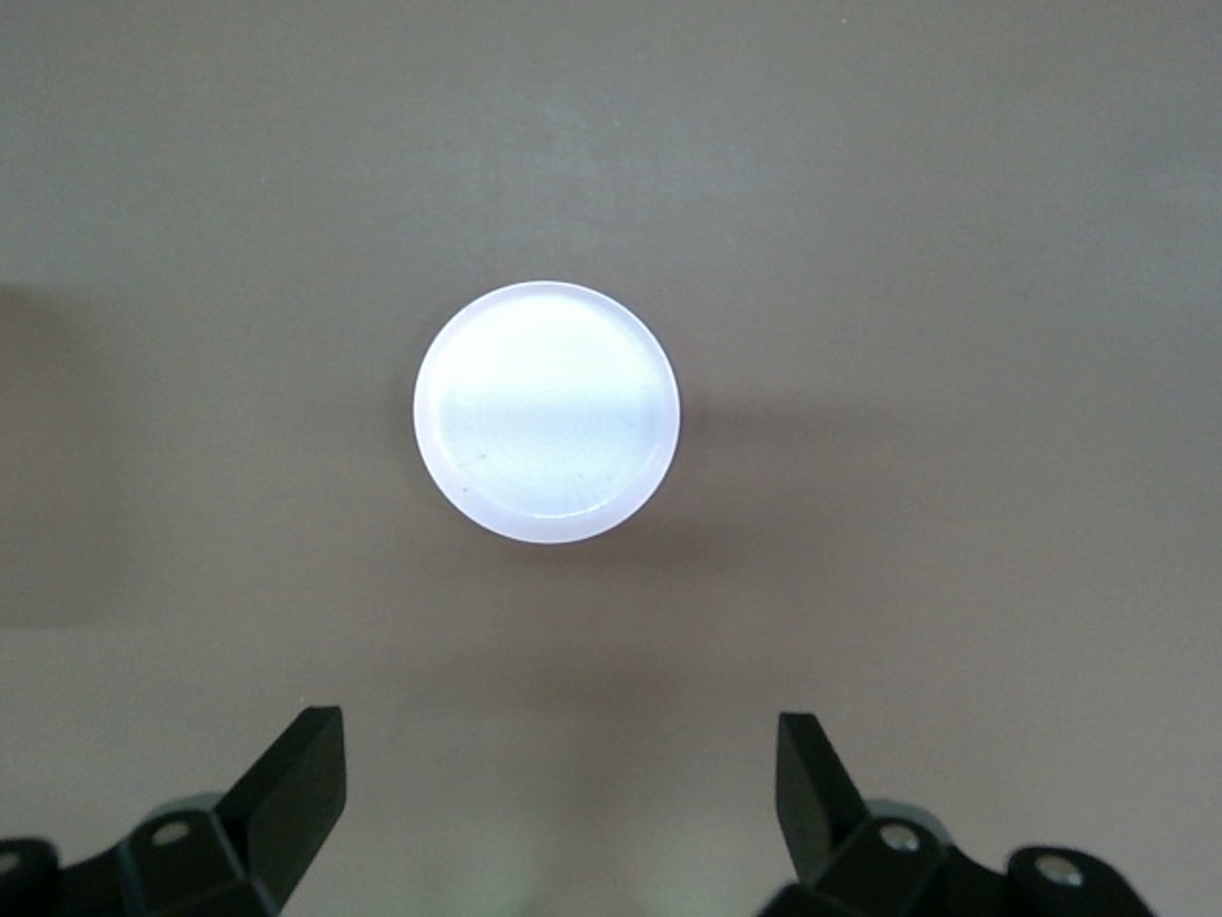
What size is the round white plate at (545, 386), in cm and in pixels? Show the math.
Actual size ≈ 18.5 cm
Opposite edges: (415, 411), (678, 411)
Size in pixels = 678 − 415 = 263 px
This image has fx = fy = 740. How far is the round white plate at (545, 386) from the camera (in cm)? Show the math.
Distance from the camera = focal length × actual size / size in pixels = 740 × 18.5 / 263 = 52.1 cm
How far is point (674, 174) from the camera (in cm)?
49.5
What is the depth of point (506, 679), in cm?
58.1
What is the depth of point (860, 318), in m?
0.518
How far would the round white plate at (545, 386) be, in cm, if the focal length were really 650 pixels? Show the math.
Distance from the camera = focal length × actual size / size in pixels = 650 × 18.5 / 263 = 45.7 cm
